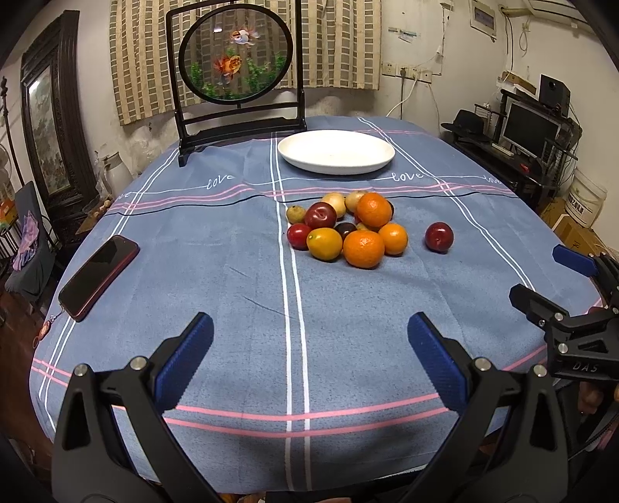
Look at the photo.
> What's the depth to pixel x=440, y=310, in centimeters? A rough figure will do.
About 21 cm
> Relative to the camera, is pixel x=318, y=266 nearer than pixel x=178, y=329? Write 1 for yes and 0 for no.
0
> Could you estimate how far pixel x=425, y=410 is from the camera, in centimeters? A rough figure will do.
About 13 cm
